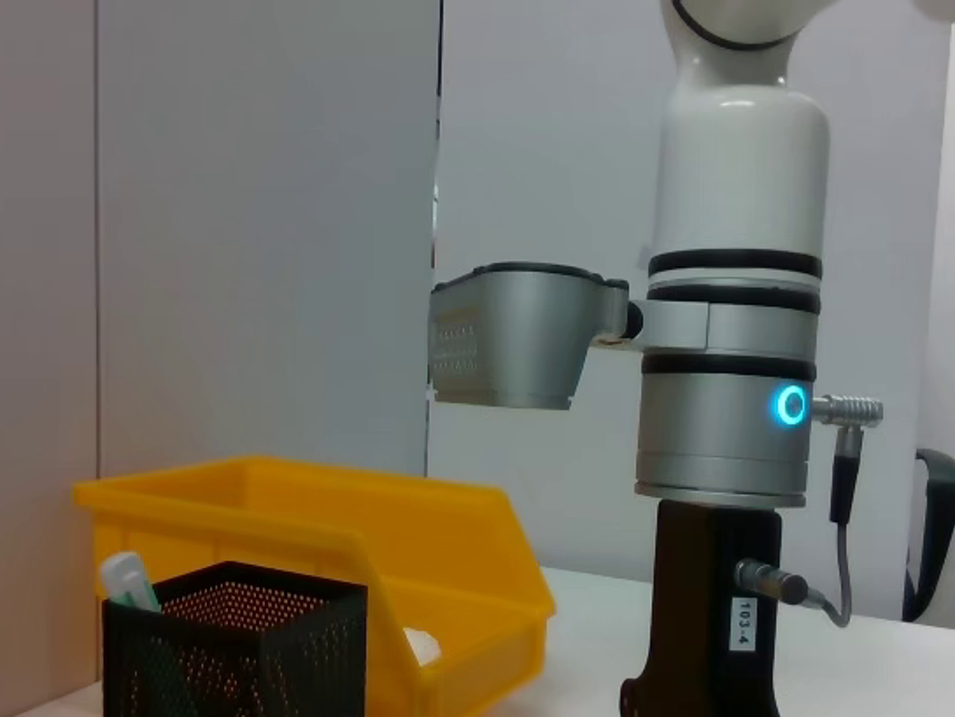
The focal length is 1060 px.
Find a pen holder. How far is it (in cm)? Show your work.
Pixel: (235, 688)
Edges: (104, 702), (363, 702)
Size in pixels = 363 - 104 = 259 px
Physical size ~ 9.6 cm
Distance = focal length * physical size / size in pixels = 1060 * 9.6 / 259 = 39.3 cm
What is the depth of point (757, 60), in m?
0.349
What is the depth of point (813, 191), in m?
0.340
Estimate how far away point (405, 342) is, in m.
0.908
